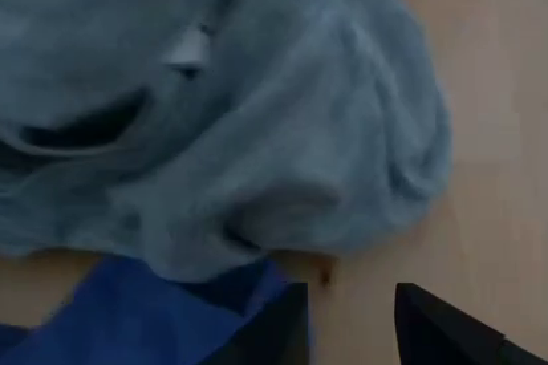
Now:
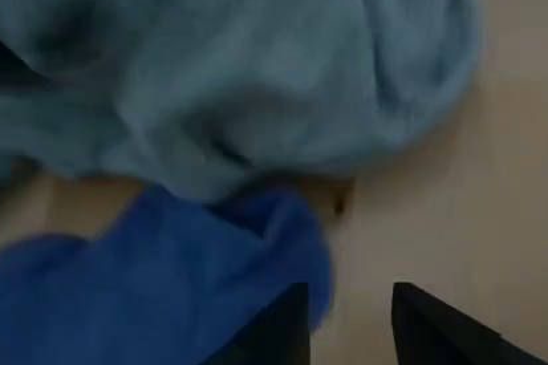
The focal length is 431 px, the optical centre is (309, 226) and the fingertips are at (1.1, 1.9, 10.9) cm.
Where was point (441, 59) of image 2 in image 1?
[429, 152]
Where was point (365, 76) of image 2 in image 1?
[380, 169]
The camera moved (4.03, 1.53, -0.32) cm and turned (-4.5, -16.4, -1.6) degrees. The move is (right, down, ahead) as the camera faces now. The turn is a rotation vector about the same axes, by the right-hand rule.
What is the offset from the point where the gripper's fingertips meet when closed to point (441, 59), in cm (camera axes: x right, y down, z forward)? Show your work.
Match in image 1: (429, 152)
Lens distortion: small
Without the rotation = (429, 152) rotated by (4.5, 16.4, 1.6) degrees = (585, 109)
Shift in x = 585 - 441 = 144 px
Pixels from centre = 585 - 309 = 276 px
Depth = (focal length * move right - pixels from centre * move ahead) / shift = (431 * 4.03 - 276 * (-0.32)) / 144 = (1736.93 - (-88.32)) / 144 = 1825.25 / 144 = 12.7 cm
Right of the camera = (x - centre x) * depth / focal length = (441 - 309) * 12.7 / 431 = 3.9 cm
Down from the camera = (y - centre y) * depth / focal length = (59 - 226) * 12.7 / 431 = -4.9 cm
From the fingertips = (right, down, depth) - fingertips = (3.9, -4.9, 12.7) - (1.1, 1.9, 10.9) = (2.8, -6.8, 1.8) cm
Is that point where the fingertips would close? no
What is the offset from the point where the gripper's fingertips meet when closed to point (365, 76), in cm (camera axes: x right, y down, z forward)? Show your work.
Match in image 1: (380, 169)
Lens distortion: small
Without the rotation = (380, 169) rotated by (4.5, 16.4, 1.6) degrees = (521, 131)
Shift in x = 521 - 365 = 156 px
Pixels from centre = 521 - 309 = 212 px
Depth = (focal length * move right - pixels from centre * move ahead) / shift = (431 * 4.03 - 212 * (-0.32)) / 156 = (1736.93 - (-67.84)) / 156 = 1804.77 / 156 = 11.6 cm
Right of the camera = (x - centre x) * depth / focal length = (365 - 309) * 11.6 / 431 = 1.5 cm
Down from the camera = (y - centre y) * depth / focal length = (76 - 226) * 11.6 / 431 = -4.0 cm
From the fingertips = (right, down, depth) - fingertips = (1.5, -4.0, 11.6) - (1.1, 1.9, 10.9) = (0.4, -5.9, 0.7) cm
Is that point where the fingertips would close? no
